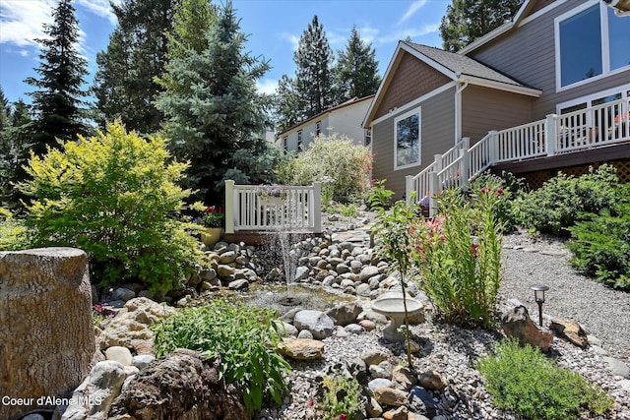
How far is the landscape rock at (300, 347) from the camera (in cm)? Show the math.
Opposite edges: (277, 348), (324, 350)
Real size ~ 35.1 cm
Size in pixels = sqrt((324 - 277)**2 + (350 - 348)**2) = 47 px
Focal length ~ 340 px
Distance from the camera = focal length * real size / size in pixels = 340 * 35.1 / 47 = 253.9 cm
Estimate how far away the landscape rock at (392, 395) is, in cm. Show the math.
Opposite edges: (372, 395), (407, 398)
Real size ~ 22.3 cm
Size in pixels = sqrt((407 - 372)**2 + (398 - 395)**2) = 35 px
Distance from the camera = focal length * real size / size in pixels = 340 * 22.3 / 35 = 216.6 cm
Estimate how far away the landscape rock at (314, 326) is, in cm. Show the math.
Opposite edges: (295, 313), (332, 333)
Real size ~ 39.0 cm
Size in pixels = sqrt((332 - 295)**2 + (333 - 313)**2) = 42 px
Distance from the camera = focal length * real size / size in pixels = 340 * 39.0 / 42 = 315.7 cm
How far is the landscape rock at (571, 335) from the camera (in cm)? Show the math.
Opposite edges: (550, 320), (588, 343)
Real size ~ 39.5 cm
Size in pixels = sqrt((588 - 550)**2 + (343 - 320)**2) = 44 px
Distance from the camera = focal length * real size / size in pixels = 340 * 39.5 / 44 = 305.2 cm
